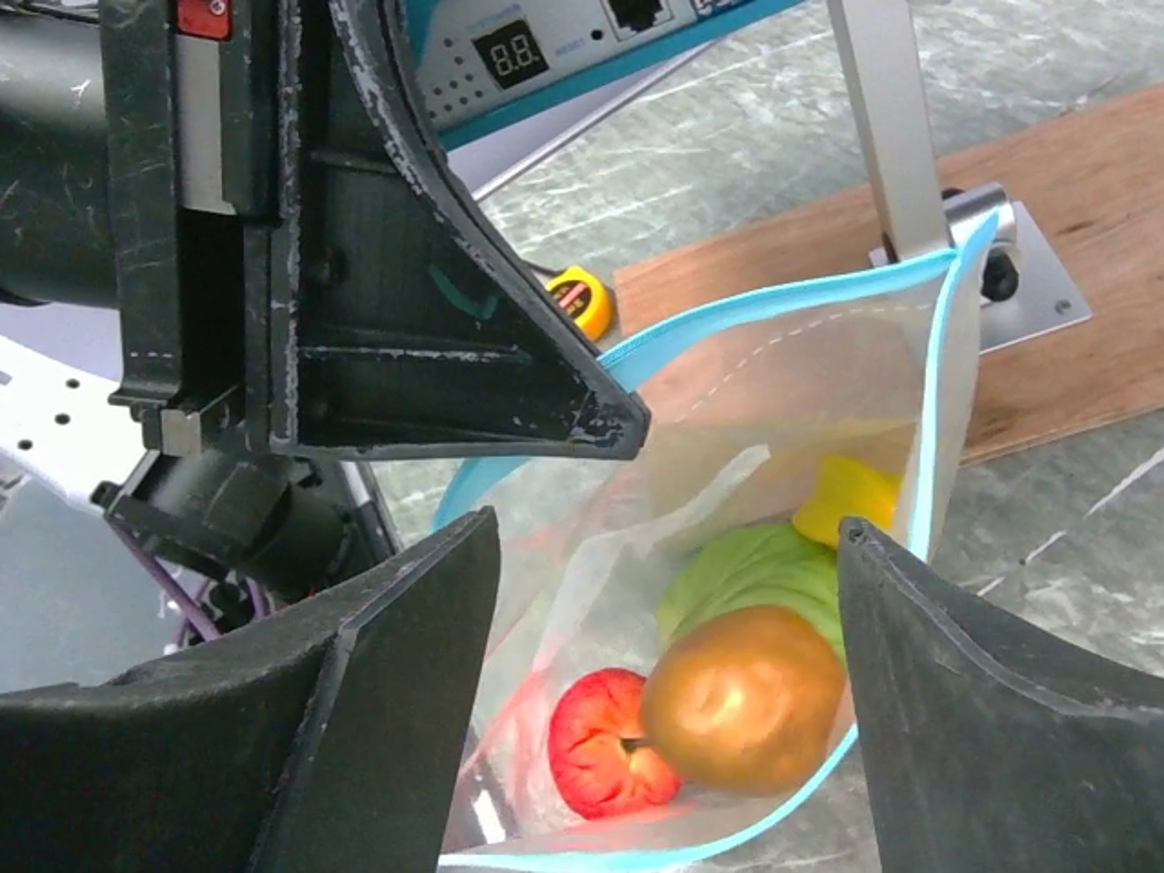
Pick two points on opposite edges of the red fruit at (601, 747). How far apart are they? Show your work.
True size ≈ 4.4 cm
Edge pixels: (552, 765), (641, 734)
Apparent size = √((641 - 552)² + (765 - 734)²) = 94 px
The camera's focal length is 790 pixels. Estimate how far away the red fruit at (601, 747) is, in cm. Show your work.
Distance from the camera = focal length × true size / apparent size = 790 × 4.4 / 94 = 37.0 cm
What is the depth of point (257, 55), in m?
0.13
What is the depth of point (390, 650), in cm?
9.7
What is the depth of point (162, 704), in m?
0.06
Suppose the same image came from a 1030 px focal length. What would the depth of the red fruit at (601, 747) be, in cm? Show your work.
Distance from the camera = focal length × true size / apparent size = 1030 × 4.4 / 94 = 48.2 cm
